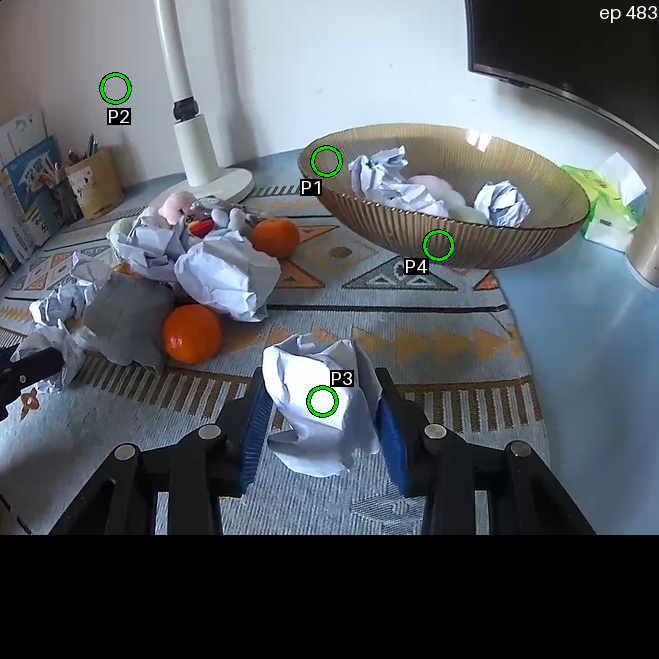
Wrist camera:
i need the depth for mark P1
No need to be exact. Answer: 27 cm
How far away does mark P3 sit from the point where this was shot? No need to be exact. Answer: 9 cm
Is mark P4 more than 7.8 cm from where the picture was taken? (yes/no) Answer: yes
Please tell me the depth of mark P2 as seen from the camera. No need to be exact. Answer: 34 cm
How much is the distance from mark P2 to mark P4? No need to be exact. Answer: 56 cm
